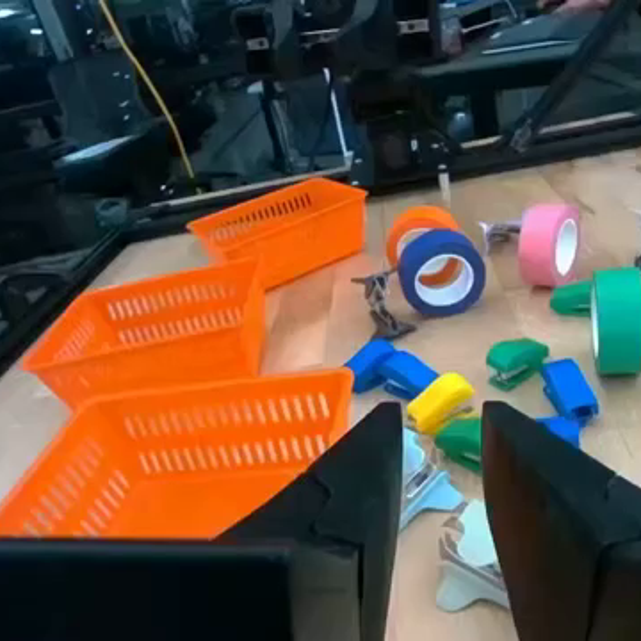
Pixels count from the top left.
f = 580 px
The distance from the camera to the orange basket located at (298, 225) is 0.533 metres.
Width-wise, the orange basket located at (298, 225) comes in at 0.145 metres.
